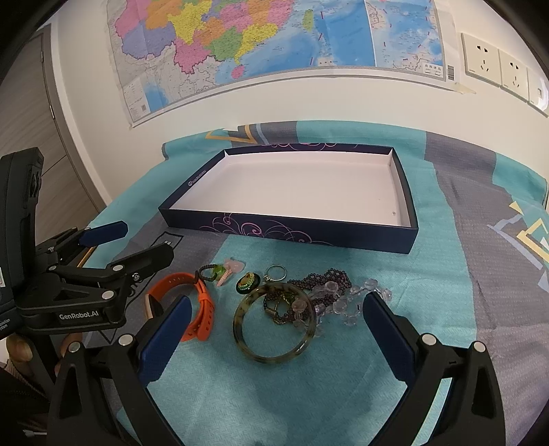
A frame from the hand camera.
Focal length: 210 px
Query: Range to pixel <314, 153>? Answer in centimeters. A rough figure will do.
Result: It's about 31 cm away.
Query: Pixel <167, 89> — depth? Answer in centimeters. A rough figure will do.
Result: Maybe 42 cm.
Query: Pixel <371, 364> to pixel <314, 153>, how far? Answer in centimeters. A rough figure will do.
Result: My estimate is 30 cm.
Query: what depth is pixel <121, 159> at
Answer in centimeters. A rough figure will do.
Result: It's about 73 cm away.
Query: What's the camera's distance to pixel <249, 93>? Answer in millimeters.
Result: 375 mm.
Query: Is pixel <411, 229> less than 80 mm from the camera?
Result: No.
